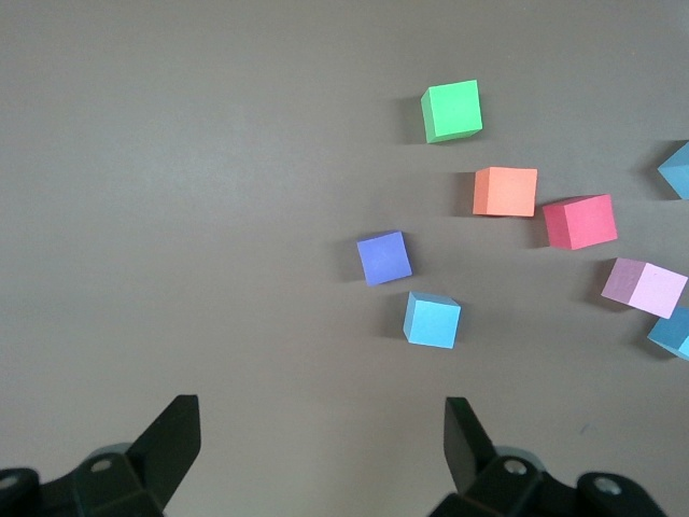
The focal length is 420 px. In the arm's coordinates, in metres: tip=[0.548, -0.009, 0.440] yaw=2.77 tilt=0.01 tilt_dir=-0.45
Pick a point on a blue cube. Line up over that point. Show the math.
Blue cube: pixel (381, 252)
Spot straight below the gripper: (343, 279)
Offset right in the image ~ 0.051 m
Offset up in the image ~ 0.041 m
Image right, in the arm's axes = (cos(yaw), sin(yaw)) = (cos(2.77), sin(2.77)) = (-0.932, 0.363)
Image up, in the arm's axes = (-sin(yaw), cos(yaw)) = (-0.363, -0.932)
Move = offset right * image right + offset up * image up = 0.051 * (-0.932, 0.363) + 0.041 * (-0.363, -0.932) = (-0.062, -0.020) m
New position = tip + move = (0.548, -0.009) + (-0.062, -0.020) = (0.486, -0.029) m
Distance to move = sqrt((-0.062)**2 + (-0.020)**2) = 0.065 m
Lined up before the move (within 0.02 m)? 0.065 >= 0.02, so no
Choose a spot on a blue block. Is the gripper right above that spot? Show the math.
Blue block: pixel (432, 320)
Spot straight below the gripper: (343, 279)
Offset right in the image ~ 0.116 m
Offset up in the image ~ -0.050 m
Image right, in the arm's axes = (cos(yaw), sin(yaw)) = (cos(2.77), sin(2.77)) = (-0.932, 0.363)
Image up, in the arm's axes = (-sin(yaw), cos(yaw)) = (-0.363, -0.932)
Move = offset right * image right + offset up * image up = 0.116 * (-0.932, 0.363) + (-0.050) * (-0.363, -0.932) = (-0.090, 0.089) m
New position = tip + move = (0.548, -0.009) + (-0.090, 0.089) = (0.458, 0.080) m
Distance to move = sqrt((-0.090)**2 + 0.089**2) = 0.127 m
Lined up (within 0.02 m)? 0.127 >= 0.02, so no
